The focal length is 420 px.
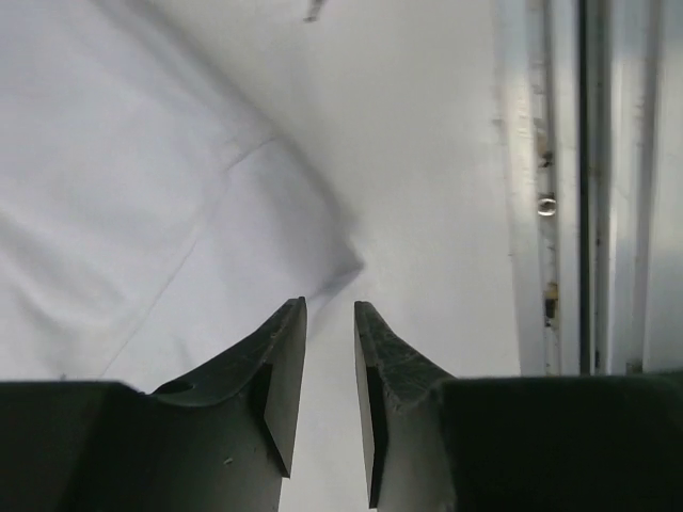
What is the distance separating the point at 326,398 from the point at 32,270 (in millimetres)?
181

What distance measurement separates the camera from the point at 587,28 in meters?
0.17

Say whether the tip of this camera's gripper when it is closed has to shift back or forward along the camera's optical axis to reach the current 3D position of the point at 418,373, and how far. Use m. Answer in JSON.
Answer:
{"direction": "back", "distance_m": 0.069}

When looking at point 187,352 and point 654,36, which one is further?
point 187,352

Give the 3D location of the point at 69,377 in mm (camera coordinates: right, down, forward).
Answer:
(-171, 72, 257)

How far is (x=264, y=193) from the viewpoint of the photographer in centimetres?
20.3

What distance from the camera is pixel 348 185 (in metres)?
0.20

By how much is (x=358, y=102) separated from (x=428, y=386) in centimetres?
14.5

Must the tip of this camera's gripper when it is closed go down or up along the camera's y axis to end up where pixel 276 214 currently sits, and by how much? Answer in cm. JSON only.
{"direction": "up", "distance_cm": 4.0}

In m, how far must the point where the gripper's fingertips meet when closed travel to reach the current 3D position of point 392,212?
0.07

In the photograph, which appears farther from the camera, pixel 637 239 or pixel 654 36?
pixel 637 239

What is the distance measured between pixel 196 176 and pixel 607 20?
189mm

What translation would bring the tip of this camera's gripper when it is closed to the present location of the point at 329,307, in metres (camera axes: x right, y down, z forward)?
(-0.002, 0.008, 0.076)

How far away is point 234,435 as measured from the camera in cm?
6.2

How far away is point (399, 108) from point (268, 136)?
0.06 meters

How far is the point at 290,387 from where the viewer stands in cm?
12.1

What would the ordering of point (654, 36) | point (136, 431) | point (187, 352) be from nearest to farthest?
1. point (136, 431)
2. point (654, 36)
3. point (187, 352)

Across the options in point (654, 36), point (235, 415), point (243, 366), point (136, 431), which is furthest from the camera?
point (654, 36)

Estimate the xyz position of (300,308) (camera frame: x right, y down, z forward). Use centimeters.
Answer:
(-1.6, 1.7, 15.4)

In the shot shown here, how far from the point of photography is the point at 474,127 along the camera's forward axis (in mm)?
184

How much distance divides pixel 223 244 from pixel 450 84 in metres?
0.13

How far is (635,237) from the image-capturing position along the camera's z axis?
0.649 ft

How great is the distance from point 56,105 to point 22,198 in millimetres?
55

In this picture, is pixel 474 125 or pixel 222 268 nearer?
pixel 474 125

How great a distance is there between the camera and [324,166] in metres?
0.20

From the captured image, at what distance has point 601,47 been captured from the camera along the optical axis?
17.0 cm

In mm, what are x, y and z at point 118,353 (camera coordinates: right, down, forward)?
(-135, 55, 248)
